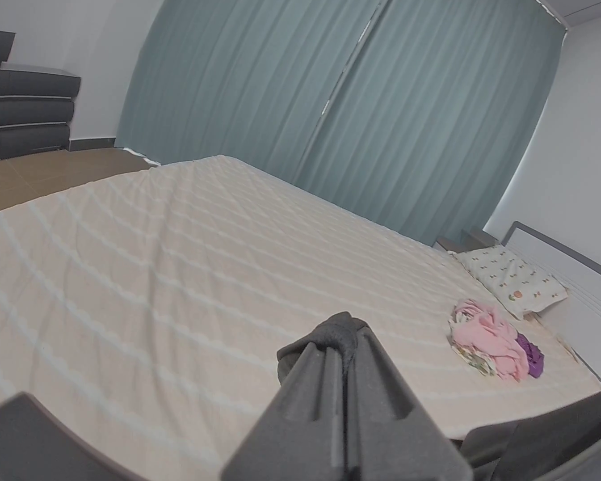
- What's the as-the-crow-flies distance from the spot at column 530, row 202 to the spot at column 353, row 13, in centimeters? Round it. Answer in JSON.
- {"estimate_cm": 191}
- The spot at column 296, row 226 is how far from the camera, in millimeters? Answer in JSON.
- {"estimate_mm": 840}
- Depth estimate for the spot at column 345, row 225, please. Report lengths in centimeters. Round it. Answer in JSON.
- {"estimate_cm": 109}
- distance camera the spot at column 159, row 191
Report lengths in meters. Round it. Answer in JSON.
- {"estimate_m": 0.64}
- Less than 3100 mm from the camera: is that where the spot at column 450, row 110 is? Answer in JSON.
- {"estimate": true}
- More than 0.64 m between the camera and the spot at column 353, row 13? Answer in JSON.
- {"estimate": true}
